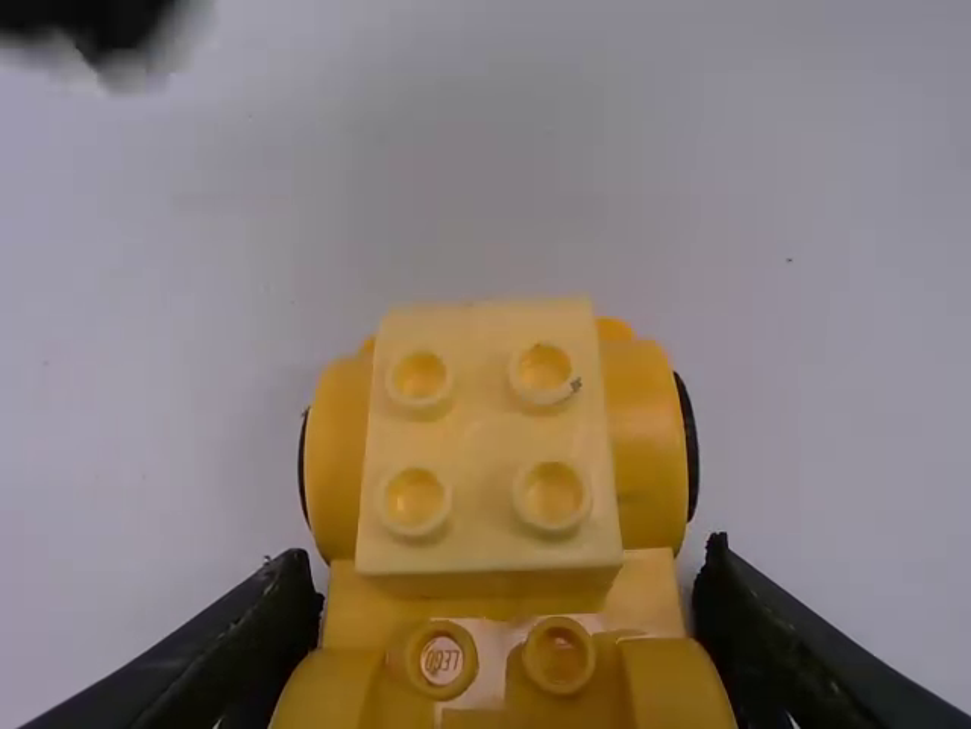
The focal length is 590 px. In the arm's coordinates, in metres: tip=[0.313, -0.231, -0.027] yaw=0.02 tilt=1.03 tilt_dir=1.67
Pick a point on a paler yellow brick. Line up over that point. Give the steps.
Paler yellow brick: at (489, 441)
Where the gripper would land: (501, 585)
Error right in the picture ≈ 0.002 m
Error up in the picture ≈ 0.012 m
Picture right, in the arm's axes = (cos(yaw), sin(yaw)) = (cos(0.02), sin(0.02)) = (1.000, 0.020)
Picture up, in the arm's axes = (-sin(yaw), cos(yaw)) = (-0.020, 1.000)
Move = error right × picture right + error up × picture up = 0.002 × (1.000, 0.020) + 0.012 × (-0.020, 1.000) = (0.002, 0.012) m
New position = tip + move = (0.313, -0.231) + (0.002, 0.012) = (0.315, -0.219) m
Length of the move = √(0.002² + 0.012²) = 0.012 m
Already lined up (within 0.02 m)? 0.012 < 0.02, so yes
